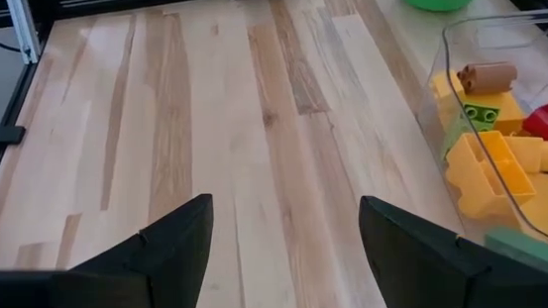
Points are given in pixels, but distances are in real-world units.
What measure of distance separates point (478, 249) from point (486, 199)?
0.794 ft

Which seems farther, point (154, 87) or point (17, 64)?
point (17, 64)

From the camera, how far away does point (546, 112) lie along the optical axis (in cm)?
32.8

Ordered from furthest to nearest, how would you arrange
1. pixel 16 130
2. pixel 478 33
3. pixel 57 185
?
pixel 478 33 > pixel 16 130 > pixel 57 185

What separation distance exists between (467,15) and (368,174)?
33.1 cm

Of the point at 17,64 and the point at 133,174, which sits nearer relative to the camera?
the point at 133,174

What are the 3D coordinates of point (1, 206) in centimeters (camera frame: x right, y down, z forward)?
(-30.1, 5.8, 33.5)

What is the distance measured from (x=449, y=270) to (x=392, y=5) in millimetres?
540

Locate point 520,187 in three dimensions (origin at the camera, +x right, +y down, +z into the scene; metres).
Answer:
(0.201, 0.027, 0.271)

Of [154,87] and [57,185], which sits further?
[154,87]

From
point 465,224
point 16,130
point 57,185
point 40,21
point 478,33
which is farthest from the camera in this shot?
point 40,21

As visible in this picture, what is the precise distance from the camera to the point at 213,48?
0.47 m

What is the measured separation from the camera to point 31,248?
1.010 feet

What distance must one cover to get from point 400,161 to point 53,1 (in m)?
0.60

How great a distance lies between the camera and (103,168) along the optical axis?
0.36 metres

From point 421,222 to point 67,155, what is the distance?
404mm

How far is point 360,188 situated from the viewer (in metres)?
0.34

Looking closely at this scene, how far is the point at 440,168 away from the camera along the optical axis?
34.7 centimetres

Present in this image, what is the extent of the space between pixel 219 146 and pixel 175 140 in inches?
2.16

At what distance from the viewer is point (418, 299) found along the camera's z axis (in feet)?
0.25

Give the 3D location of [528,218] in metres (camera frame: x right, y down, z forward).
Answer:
(0.209, 0.053, 0.273)

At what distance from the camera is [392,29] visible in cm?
48.1

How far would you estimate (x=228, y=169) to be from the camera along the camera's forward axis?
0.35m
